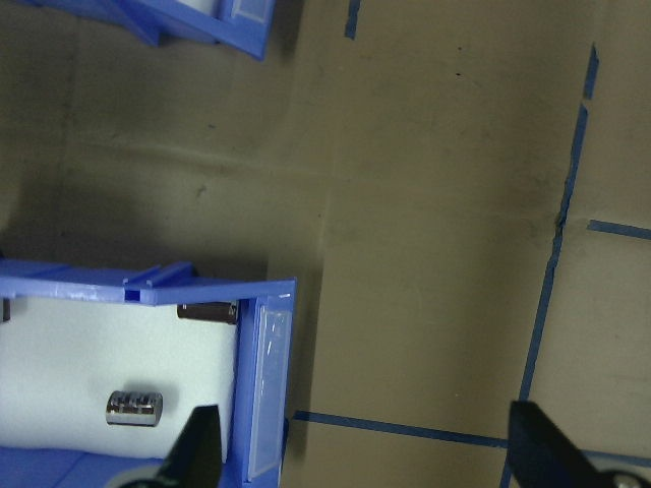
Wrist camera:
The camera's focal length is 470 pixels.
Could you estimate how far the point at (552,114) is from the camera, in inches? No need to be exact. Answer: 18
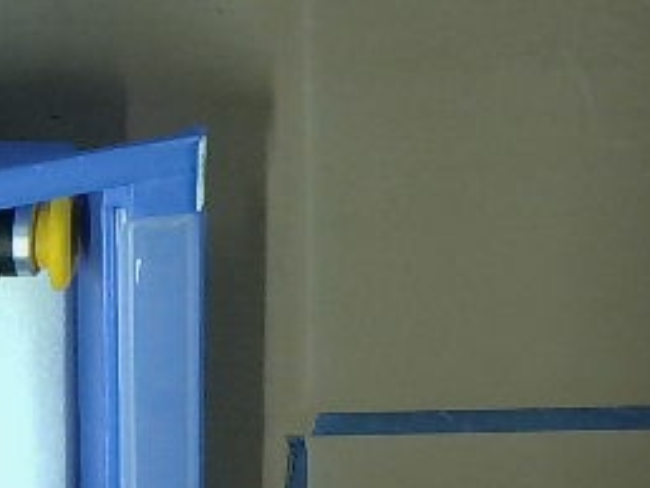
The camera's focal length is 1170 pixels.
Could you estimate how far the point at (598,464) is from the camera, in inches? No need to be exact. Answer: 20
